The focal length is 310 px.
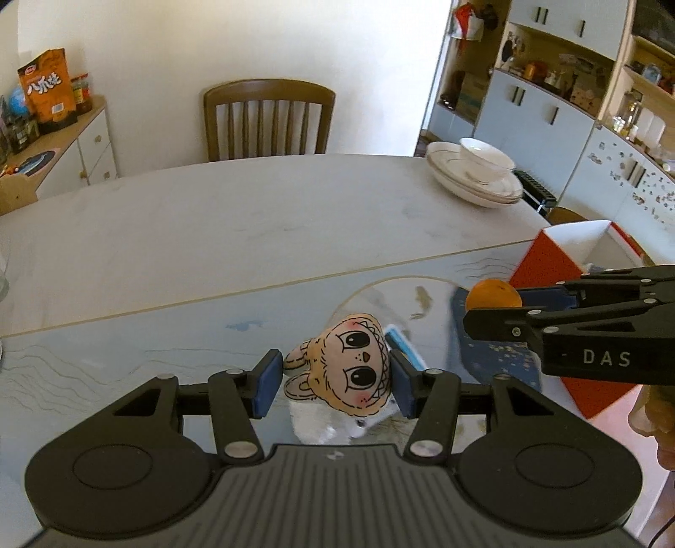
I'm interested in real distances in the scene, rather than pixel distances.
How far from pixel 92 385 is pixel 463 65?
325.4 cm

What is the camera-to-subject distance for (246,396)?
0.10 m

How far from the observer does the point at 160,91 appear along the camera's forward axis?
31.70 inches

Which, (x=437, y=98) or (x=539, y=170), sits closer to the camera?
(x=539, y=170)

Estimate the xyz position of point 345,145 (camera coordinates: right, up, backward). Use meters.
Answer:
(0.045, 0.563, -1.238)

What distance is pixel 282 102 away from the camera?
0.97 m

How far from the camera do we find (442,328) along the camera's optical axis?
320 mm

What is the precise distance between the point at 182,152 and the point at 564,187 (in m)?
2.21

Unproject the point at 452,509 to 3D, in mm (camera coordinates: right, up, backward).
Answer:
(20, -38, -40)

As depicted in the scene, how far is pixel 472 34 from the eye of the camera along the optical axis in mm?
2005

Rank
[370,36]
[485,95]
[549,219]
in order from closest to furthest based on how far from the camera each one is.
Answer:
[549,219] < [370,36] < [485,95]

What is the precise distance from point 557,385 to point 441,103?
3045 millimetres

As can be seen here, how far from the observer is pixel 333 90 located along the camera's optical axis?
0.94 m

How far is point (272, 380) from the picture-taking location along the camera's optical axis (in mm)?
124

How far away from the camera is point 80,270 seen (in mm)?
298

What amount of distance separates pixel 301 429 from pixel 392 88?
4.212 feet

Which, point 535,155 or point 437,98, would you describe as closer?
point 535,155
